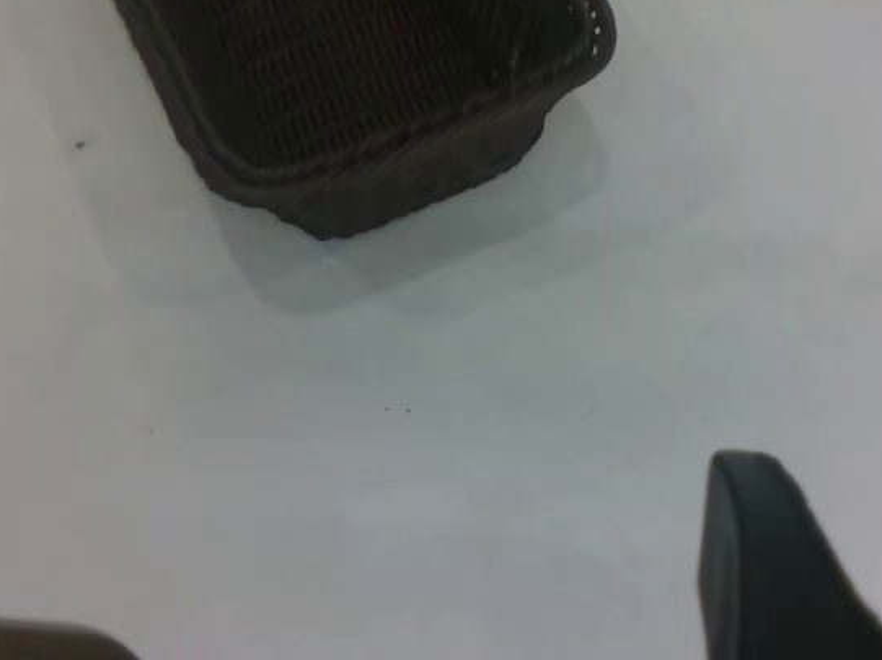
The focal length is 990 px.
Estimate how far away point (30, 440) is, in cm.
45.4
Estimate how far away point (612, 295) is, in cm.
49.0
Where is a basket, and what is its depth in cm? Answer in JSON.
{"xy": [349, 41], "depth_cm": 54.3}
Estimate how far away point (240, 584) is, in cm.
42.1
